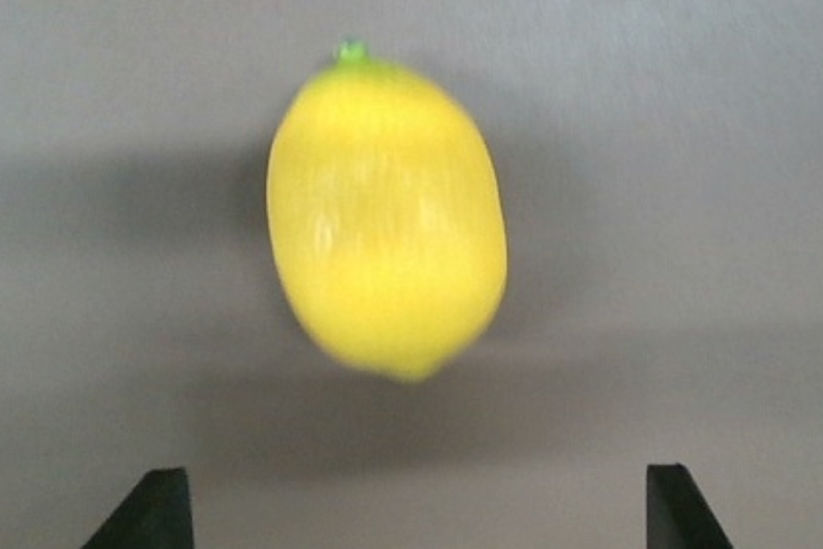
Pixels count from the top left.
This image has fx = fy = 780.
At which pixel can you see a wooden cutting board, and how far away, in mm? Wooden cutting board not found
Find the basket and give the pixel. Basket not found
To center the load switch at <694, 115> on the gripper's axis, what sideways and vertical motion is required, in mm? Not visible
